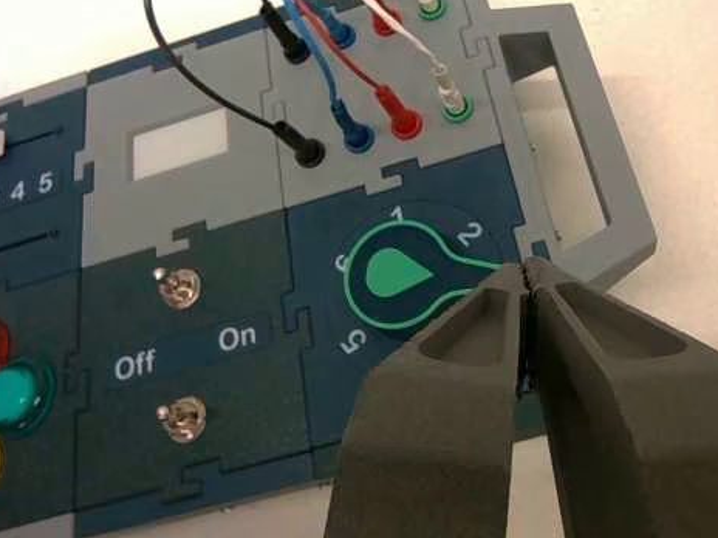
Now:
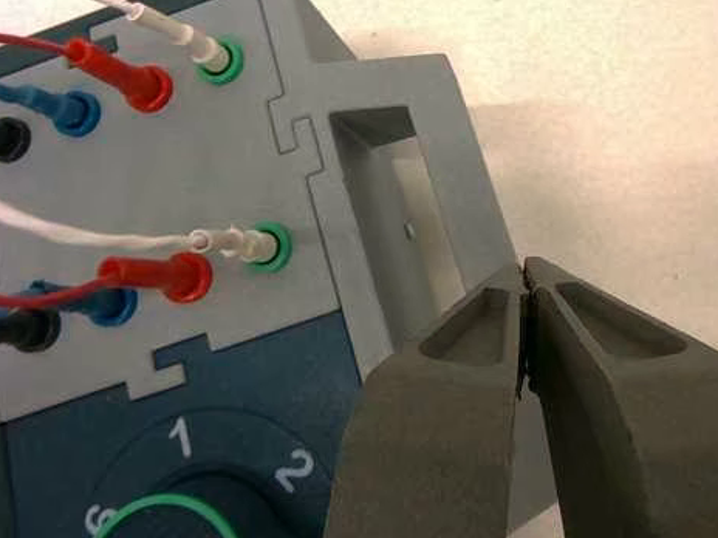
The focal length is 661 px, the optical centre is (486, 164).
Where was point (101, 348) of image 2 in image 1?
[350, 165]
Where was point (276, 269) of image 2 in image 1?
[462, 121]
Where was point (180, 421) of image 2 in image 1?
[397, 207]
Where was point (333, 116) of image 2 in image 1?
[501, 38]
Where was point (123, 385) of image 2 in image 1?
[362, 187]
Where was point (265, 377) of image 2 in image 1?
[453, 182]
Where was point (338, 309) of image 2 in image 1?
[501, 144]
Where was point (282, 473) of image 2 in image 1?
[461, 235]
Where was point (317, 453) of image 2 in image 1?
[485, 225]
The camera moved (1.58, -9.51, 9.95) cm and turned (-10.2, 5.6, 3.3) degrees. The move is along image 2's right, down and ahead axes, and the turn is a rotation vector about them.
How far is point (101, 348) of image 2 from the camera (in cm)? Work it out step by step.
Same point in image 1: (350, 165)
Lens distortion: small
Corrected for the turn = (350, 165) rotated by (10.2, -5.6, -3.3) degrees = (275, 55)
Disparity in y = 55 - 348 = -293 px
Pixels from centre = 55 - 164 = -109 px
Depth = (focal length * move down - pixels from centre * move ahead) / disparity = (661 * (-9.51) - (-109) * 9.95) / (-293) = (-6286.11 - (-1084.55)) / (-293) = -5201.56 / (-293) = 17.8 cm
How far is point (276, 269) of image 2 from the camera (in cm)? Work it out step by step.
Same point in image 1: (462, 121)
Lens distortion: small
Corrected for the turn = (462, 121) rotated by (10.2, -5.6, -3.3) degrees = (389, 3)
Disparity in y = 3 - 269 = -266 px
Pixels from centre = 3 - 164 = -161 px
Depth = (focal length * move down - pixels from centre * move ahead) / disparity = (661 * (-9.51) - (-161) * 9.95) / (-266) = (-6286.11 - (-1601.95)) / (-266) = -4684.16 / (-266) = 17.6 cm
